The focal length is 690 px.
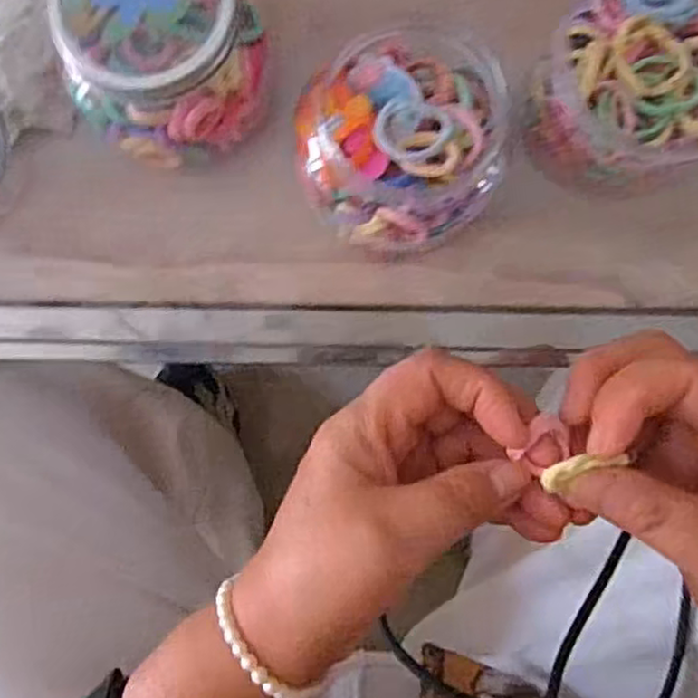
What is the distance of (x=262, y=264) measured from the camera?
314 millimetres

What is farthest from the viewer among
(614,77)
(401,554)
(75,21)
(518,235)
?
(518,235)

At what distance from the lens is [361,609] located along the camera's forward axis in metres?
0.216

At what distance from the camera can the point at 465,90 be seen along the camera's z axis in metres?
0.260

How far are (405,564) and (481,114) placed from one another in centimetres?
16.1

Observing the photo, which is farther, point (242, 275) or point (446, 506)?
point (242, 275)

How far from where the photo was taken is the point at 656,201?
306mm

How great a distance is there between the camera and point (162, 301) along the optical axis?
12.26 inches

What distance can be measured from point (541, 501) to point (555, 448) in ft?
0.060

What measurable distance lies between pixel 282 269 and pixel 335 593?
152 mm

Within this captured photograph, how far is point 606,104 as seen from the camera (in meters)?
0.273

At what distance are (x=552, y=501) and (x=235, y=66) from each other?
201 millimetres

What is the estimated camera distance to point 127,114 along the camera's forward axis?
0.868 feet

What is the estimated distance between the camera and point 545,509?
0.776ft

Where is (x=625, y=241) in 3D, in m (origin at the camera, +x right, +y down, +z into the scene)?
(0.120, -0.047, 0.308)

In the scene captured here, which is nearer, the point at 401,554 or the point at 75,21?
the point at 401,554

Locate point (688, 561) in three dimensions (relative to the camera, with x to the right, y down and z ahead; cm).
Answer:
(10.2, 6.4, 21.8)

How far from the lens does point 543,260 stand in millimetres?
313

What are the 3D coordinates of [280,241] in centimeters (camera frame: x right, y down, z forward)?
(-3.2, -5.0, 31.4)

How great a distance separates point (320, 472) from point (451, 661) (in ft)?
0.727

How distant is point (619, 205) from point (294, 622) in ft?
0.711

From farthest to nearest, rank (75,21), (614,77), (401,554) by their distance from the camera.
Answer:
(614,77) > (75,21) > (401,554)

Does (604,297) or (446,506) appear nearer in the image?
(446,506)
